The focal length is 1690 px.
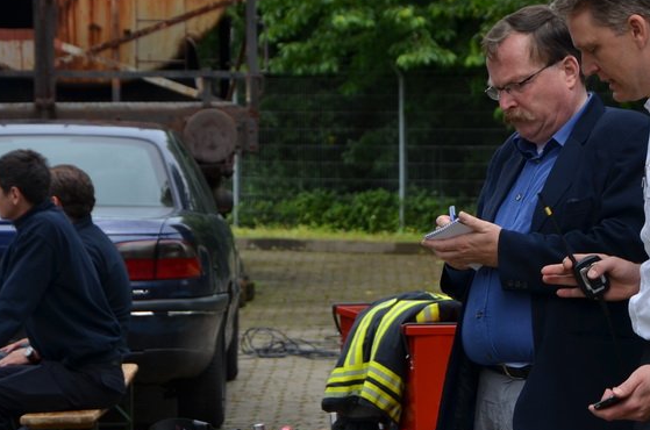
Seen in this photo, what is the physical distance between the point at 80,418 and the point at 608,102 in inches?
565

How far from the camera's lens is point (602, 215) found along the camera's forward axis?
4.15 metres

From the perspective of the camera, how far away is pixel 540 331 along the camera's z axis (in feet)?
13.5

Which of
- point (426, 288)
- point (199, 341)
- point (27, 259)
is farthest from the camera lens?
point (426, 288)

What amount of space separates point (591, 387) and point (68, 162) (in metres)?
6.52

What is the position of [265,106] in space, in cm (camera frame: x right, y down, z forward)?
(-95, -175, 2731)

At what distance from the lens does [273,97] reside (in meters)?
27.3

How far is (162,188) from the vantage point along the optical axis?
10.0 m

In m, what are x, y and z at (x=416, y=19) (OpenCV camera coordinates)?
(1.39, -2.97, 25.59)

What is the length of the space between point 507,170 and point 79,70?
10.2m

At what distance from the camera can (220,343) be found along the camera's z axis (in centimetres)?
968

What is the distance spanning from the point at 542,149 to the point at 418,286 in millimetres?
14931

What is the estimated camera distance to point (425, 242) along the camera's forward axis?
14.4 feet

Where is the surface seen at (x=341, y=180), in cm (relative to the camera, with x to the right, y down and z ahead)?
(26, -55, 2717)

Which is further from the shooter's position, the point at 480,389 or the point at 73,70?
the point at 73,70

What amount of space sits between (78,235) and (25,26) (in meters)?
7.67

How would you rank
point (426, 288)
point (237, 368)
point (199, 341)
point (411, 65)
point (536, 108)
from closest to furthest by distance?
point (536, 108), point (199, 341), point (237, 368), point (426, 288), point (411, 65)

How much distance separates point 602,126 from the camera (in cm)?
424

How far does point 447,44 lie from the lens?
88.3ft

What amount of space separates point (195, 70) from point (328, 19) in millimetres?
12344

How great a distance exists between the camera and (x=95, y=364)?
7664 mm

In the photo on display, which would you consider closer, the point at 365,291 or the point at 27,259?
the point at 27,259
